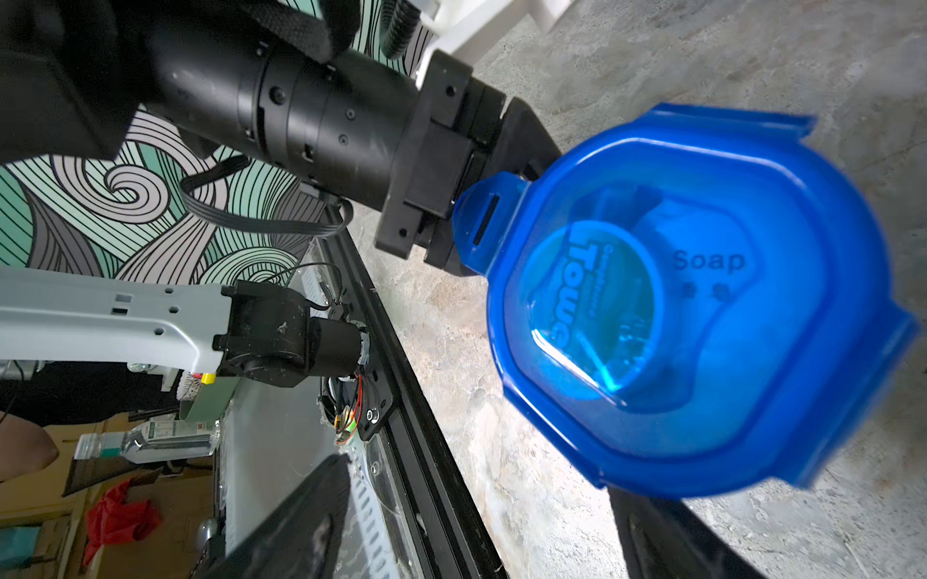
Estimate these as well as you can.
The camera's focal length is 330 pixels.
1. Is the tool tip left of the blue clip lid at 703,300? Return JSON.
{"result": true}
2. to reach the round packet at 592,310 the gripper should move how much each direction in its frame
Give it in millimeters. Return JSON. Use signs: + is left and up and forward.
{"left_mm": -32, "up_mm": 43, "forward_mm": 13}
